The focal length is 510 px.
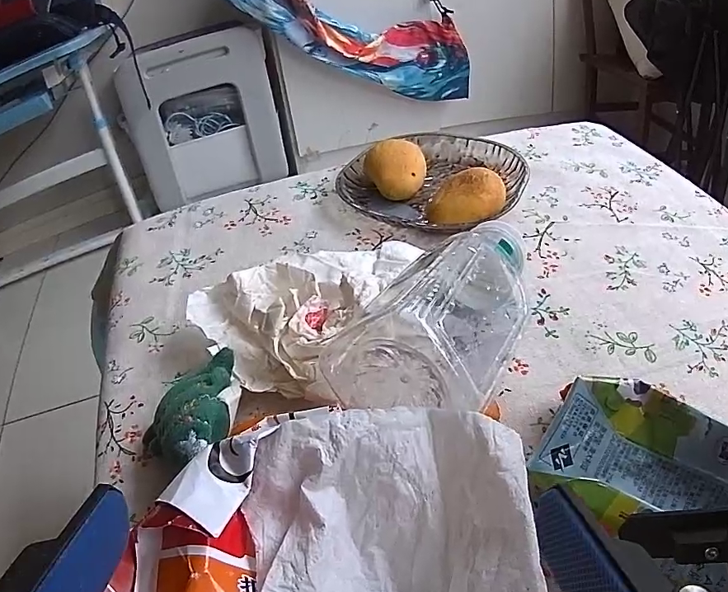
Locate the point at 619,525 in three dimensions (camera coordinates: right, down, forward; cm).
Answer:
(9.6, 8.1, 15.6)

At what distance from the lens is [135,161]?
1.203m

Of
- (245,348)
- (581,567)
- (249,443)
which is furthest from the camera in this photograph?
(245,348)

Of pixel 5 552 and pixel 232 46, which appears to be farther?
pixel 232 46

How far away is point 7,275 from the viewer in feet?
3.976

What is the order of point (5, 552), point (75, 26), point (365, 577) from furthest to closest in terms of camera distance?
point (75, 26)
point (5, 552)
point (365, 577)

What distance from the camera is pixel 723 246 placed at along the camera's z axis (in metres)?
0.319

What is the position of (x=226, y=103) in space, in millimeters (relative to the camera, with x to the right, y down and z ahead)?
(-327, -477, 1153)

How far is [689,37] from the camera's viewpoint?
2.831ft

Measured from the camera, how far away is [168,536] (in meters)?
0.159

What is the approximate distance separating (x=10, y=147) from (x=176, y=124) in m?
0.535

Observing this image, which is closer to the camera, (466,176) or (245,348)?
(245,348)

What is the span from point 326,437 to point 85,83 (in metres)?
1.157

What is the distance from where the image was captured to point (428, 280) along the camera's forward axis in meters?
0.211

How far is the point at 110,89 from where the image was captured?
3.533 feet

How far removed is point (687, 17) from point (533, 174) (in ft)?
2.919

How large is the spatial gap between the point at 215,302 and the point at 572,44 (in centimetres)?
147.1

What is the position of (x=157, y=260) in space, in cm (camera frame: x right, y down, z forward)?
(-15.6, -3.0, 36.5)

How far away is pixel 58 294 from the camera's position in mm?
1126

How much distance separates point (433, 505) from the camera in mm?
161

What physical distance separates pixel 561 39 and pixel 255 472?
1.526 meters

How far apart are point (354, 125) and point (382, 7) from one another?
0.328 metres
